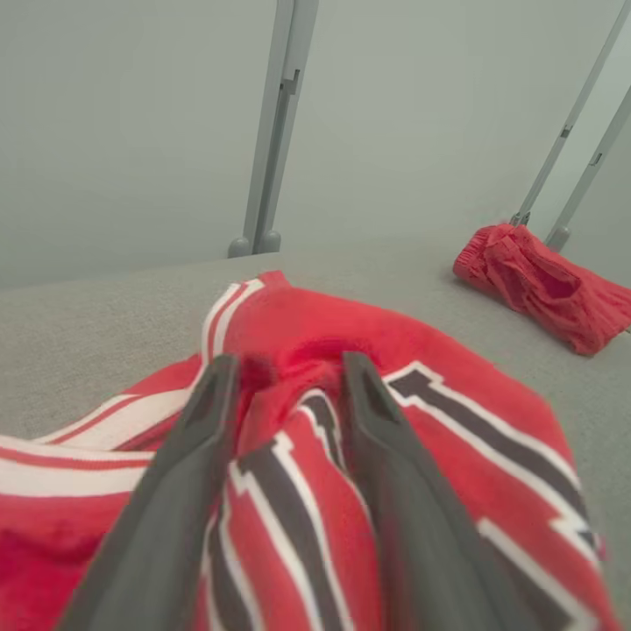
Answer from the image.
Q: Do you know how wide the red garment at 583,308 is?
(1) 8.9 cm (2) 14.1 cm (3) 5.7 cm
A: 3
Q: Need to know how long the red garment at 583,308 is before moving on.
(1) 3.3 cm (2) 7.0 cm (3) 1.5 cm (4) 15.0 cm
A: 4
